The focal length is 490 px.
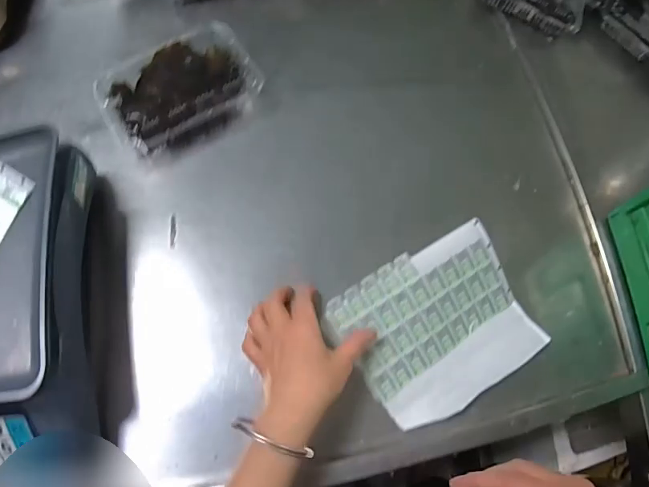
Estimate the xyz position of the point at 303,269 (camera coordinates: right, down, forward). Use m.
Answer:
(-0.021, 0.027, 0.510)

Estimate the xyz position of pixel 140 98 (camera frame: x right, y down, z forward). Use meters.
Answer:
(-0.208, -0.168, 0.514)

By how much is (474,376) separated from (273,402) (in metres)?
0.222

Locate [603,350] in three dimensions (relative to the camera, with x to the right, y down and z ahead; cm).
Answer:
(34.0, 12.1, 52.1)

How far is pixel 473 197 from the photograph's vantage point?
0.563 meters

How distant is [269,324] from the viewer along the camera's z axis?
43.2 cm

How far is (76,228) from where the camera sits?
1.437 feet

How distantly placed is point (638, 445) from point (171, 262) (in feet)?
1.995

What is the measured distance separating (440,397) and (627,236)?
1.031ft

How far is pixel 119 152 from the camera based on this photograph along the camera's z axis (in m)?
0.541

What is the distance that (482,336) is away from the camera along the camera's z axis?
1.633ft

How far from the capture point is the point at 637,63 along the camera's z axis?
2.335ft

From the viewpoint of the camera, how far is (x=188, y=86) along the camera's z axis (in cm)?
52.0

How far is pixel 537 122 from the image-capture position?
0.623 meters

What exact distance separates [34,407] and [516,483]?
0.372 m

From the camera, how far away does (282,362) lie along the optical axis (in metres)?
0.398
